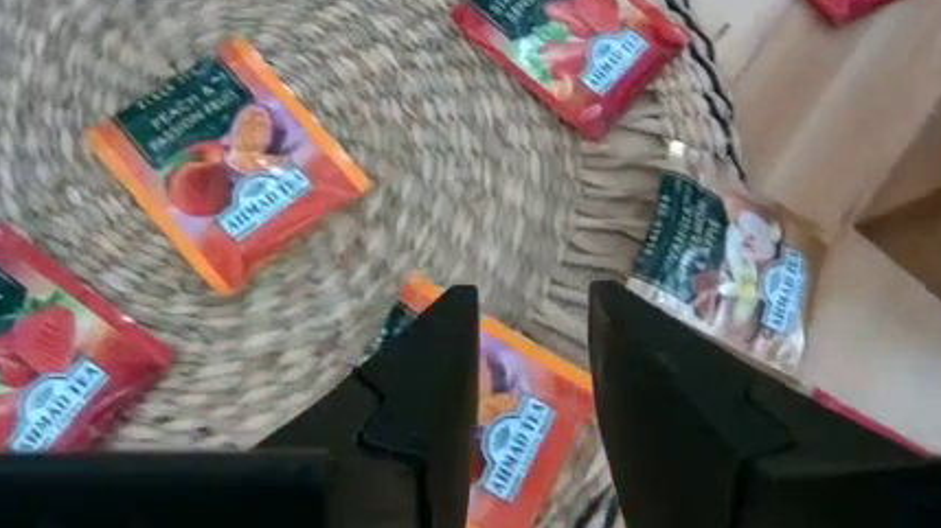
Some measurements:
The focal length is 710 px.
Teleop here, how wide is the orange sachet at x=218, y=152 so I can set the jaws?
6.3 centimetres

